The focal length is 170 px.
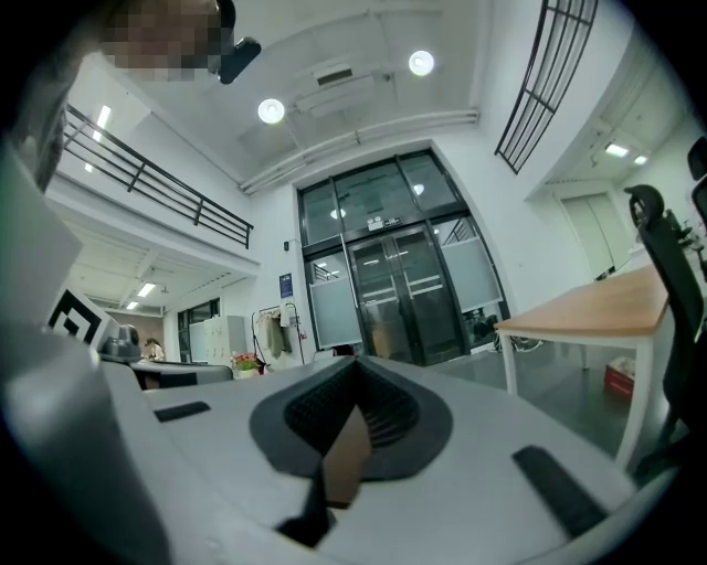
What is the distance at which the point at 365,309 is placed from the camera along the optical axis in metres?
2.899

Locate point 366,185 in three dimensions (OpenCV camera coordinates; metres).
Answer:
(0.237, -2.063, 3.538)

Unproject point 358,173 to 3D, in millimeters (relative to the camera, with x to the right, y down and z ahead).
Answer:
(63, -2477, 3665)

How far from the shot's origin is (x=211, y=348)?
2.713 meters

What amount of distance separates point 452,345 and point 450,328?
300 millimetres

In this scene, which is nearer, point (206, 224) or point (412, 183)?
point (206, 224)

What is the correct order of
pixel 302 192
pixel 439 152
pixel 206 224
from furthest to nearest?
pixel 302 192
pixel 439 152
pixel 206 224

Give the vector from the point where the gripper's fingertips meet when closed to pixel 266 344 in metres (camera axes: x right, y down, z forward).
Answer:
(-1.410, 1.047, 2.249)

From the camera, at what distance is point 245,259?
3.040m

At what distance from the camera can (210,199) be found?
257.6cm

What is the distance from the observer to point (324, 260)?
3.386m

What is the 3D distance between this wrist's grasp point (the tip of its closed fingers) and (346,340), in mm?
3026

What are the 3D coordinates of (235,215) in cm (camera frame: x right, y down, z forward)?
(-268.8, -135.1, 314.3)

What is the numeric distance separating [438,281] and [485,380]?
5.449 ft

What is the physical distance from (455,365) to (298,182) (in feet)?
16.248

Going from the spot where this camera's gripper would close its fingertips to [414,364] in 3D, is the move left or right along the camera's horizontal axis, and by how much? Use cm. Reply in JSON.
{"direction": "right", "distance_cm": 99.0}

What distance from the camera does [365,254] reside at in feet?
10.207

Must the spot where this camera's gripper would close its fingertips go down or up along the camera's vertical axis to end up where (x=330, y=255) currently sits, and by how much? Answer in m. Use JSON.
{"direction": "up", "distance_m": 0.473}

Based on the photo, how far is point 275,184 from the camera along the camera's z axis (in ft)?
12.453

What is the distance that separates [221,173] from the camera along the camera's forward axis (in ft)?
9.647

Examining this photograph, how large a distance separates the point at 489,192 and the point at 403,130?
2.324m

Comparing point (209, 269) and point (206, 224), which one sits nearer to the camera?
point (206, 224)

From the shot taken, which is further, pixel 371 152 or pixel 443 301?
pixel 371 152

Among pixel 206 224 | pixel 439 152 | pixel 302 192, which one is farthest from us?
pixel 302 192

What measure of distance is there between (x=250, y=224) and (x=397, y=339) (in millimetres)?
4079

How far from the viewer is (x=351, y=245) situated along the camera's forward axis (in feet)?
10.549

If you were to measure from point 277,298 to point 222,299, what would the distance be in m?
1.866
